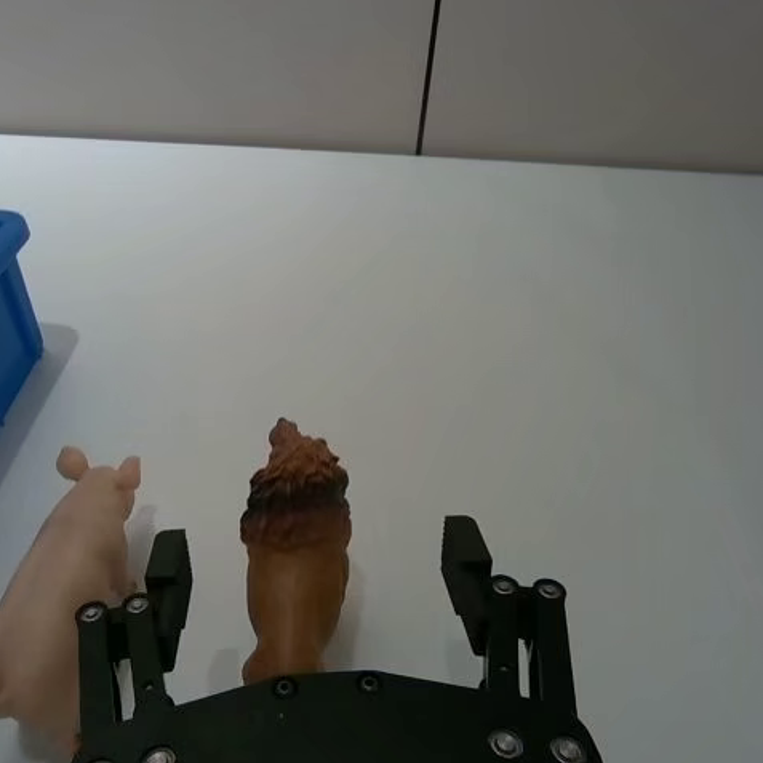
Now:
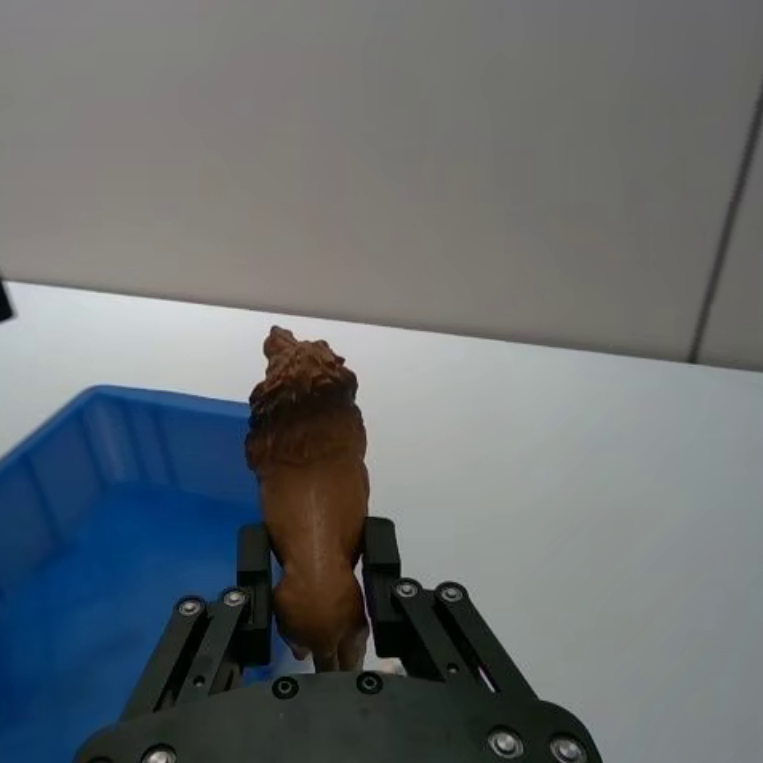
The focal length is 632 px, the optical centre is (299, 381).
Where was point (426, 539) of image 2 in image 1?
[141, 344]
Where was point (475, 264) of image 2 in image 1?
[196, 59]
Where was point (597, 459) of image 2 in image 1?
[320, 250]
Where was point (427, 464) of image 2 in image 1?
[148, 272]
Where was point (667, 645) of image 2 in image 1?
[370, 403]
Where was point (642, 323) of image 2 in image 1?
[369, 119]
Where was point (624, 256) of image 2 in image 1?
[344, 42]
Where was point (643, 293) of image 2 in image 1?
[367, 84]
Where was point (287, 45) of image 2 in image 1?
out of view
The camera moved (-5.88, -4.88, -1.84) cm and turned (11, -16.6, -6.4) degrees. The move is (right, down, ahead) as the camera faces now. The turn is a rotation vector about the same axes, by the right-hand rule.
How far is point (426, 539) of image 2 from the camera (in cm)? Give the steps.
In image 1: (141, 344)
Lens distortion: small
With the camera's turn undone = (141, 344) rotated by (-11, 16.6, 6.4) degrees = (325, 459)
Disparity in x = 325 - 426 = -101 px
Pixels from centre = 325 - 299 = 26 px
Depth = (focal length · move right - pixels from centre · move ahead) / disparity = (632 · (-5.88) - 26 · (-1.84)) / (-101) = (-3716.16 - (-47.84)) / (-101) = -3668.32 / (-101) = 36.3 cm
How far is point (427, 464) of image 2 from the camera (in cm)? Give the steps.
In image 1: (148, 272)
Lens distortion: small
With the camera's turn undone = (148, 272) rotated by (-11, 16.6, 6.4) degrees = (341, 391)
Disparity in x = 341 - 427 = -86 px
Pixels from centre = 341 - 299 = 42 px
Depth = (focal length · move right - pixels from centre · move ahead) / disparity = (632 · (-5.88) - 42 · (-1.84)) / (-86) = (-3716.16 - (-77.28)) / (-86) = -3638.88 / (-86) = 42.3 cm
